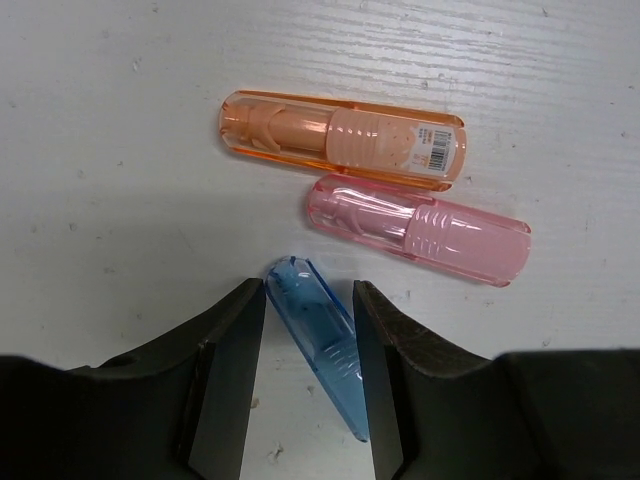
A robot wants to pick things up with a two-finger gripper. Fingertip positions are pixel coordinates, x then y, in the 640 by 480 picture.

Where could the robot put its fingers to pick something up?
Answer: [[382, 271], [417, 89]]

